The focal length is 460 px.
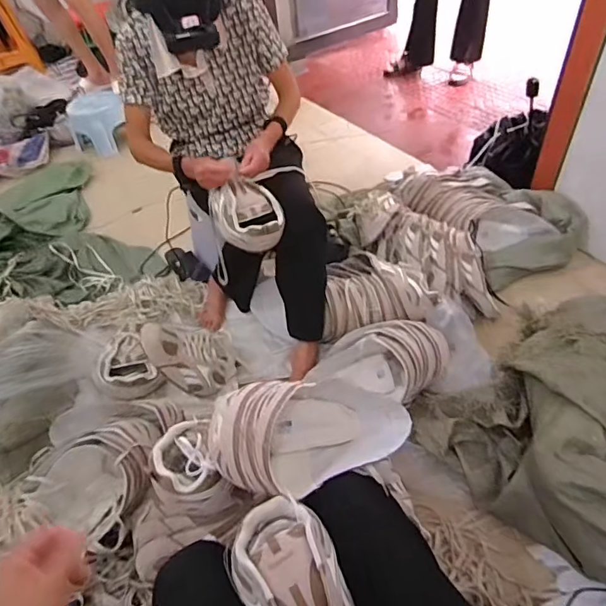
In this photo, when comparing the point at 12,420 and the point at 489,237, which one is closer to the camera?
the point at 12,420

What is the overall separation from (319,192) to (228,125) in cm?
55.1

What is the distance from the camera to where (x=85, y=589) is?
32.82 inches

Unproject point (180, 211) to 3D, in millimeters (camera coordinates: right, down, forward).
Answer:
(-391, -291, 1455)

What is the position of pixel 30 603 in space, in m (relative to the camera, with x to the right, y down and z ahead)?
(-0.220, 0.243, 0.370)

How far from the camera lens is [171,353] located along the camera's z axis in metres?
1.056

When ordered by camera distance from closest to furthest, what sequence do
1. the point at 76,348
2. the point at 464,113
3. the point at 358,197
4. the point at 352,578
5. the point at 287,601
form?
the point at 287,601, the point at 352,578, the point at 76,348, the point at 358,197, the point at 464,113

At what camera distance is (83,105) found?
7.078ft

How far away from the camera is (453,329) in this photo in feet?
3.747

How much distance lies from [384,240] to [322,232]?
263 mm

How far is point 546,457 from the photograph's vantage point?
0.783 meters

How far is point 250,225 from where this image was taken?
105.8 cm

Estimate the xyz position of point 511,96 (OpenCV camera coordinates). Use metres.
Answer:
(1.048, -1.036, 2.296)

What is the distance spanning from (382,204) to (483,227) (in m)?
0.319

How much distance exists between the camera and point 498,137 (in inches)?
62.86

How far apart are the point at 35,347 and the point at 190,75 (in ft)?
2.536

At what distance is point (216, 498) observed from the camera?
663mm

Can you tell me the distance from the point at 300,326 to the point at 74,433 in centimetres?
56.9

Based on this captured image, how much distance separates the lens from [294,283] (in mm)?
1175

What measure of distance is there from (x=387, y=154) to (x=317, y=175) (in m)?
0.291

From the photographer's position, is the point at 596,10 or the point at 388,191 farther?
the point at 388,191

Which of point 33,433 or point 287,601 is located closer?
point 287,601

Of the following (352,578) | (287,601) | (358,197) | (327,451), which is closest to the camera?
(287,601)
